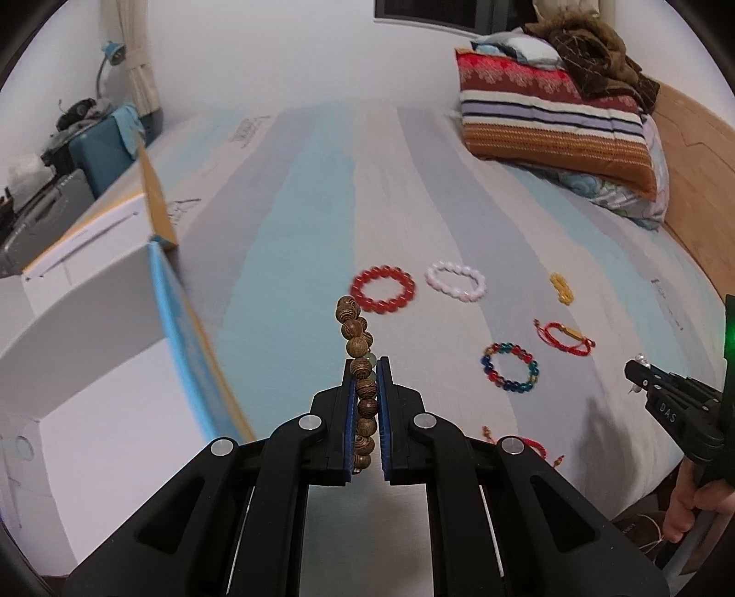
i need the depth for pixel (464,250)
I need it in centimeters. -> Along the camera's viewing axis, pixel (464,250) is 39.5 cm out.
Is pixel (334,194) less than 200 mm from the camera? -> No
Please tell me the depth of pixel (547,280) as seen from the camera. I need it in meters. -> Pixel (547,280) is at a depth of 0.362 m.
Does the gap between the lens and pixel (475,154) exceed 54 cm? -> Yes
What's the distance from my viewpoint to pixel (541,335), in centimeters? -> Seen from the camera, pixel (541,335) lies at a depth of 29.6 cm.
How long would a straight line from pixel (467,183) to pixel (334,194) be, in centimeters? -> Measured in 3D, the distance from pixel (467,183) to pixel (334,194) is 31.2 cm.
